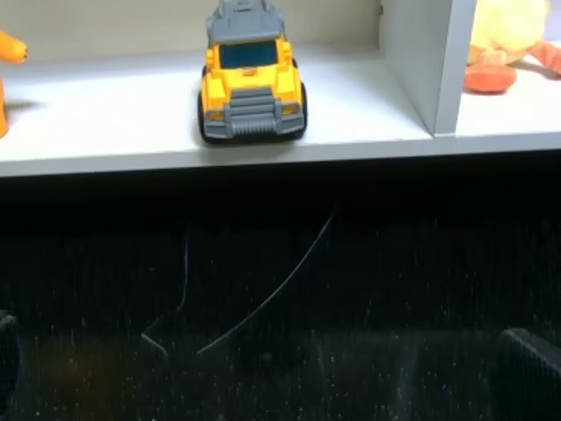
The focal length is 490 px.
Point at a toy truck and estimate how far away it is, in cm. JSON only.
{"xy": [251, 102], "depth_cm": 26.6}
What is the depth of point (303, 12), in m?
0.432
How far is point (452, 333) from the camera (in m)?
0.282
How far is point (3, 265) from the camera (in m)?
0.375
